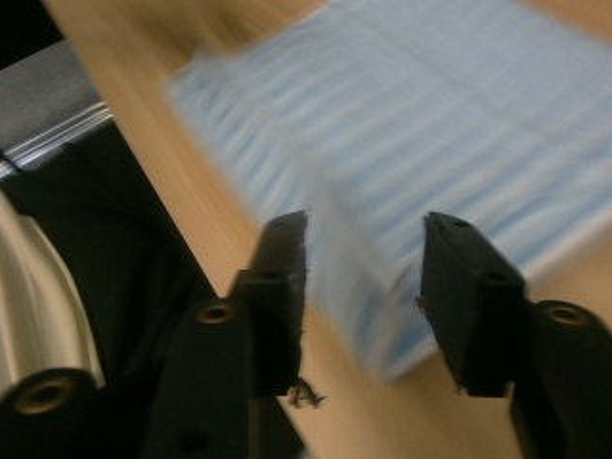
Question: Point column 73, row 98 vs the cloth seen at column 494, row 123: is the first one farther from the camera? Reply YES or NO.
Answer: YES

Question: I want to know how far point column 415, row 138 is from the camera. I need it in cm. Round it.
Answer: approx. 25 cm

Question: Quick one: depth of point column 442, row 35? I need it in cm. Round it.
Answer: approx. 29 cm

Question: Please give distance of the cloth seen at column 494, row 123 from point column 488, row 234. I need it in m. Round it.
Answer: approx. 0.08 m

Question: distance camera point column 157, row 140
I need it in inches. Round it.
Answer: approx. 11 in

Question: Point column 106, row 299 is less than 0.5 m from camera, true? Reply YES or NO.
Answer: YES

